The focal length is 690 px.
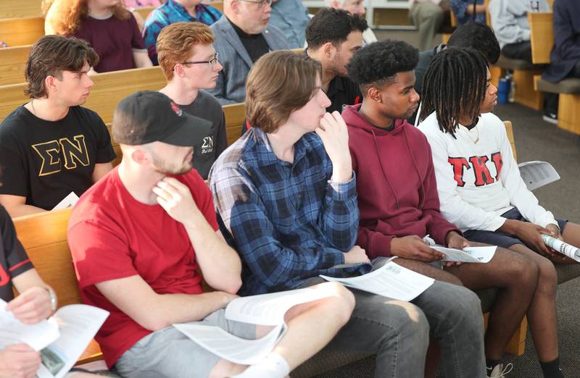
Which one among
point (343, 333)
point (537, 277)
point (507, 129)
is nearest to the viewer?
point (343, 333)

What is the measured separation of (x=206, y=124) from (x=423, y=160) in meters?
0.94

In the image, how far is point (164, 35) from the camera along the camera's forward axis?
2.84m

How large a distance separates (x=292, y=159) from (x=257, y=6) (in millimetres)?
1684

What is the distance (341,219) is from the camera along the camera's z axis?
2080mm

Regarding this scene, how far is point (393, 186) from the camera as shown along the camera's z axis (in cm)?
235

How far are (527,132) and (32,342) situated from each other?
4553mm

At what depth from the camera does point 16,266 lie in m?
1.65

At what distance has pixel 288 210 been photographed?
2.05 metres

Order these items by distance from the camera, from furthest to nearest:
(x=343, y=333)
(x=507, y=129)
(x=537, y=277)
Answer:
(x=507, y=129) → (x=537, y=277) → (x=343, y=333)

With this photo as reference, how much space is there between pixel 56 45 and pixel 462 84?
1510mm

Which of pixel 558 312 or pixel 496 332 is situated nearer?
pixel 496 332

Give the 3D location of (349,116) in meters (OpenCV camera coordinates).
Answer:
(0.21, -0.25, 2.42)

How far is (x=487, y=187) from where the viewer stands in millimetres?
2613

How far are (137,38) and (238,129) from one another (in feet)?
4.14

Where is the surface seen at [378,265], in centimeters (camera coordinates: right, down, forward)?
(29, 25, 224)

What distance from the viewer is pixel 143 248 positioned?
1747 millimetres

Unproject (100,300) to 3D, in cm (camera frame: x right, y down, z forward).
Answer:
(-49, 29, 176)

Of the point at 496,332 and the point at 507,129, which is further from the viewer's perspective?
the point at 507,129

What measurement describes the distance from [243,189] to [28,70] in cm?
101

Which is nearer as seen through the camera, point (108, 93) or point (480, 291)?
point (480, 291)

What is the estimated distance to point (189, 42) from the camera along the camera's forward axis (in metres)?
2.78

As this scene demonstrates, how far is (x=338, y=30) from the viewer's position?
3.10m
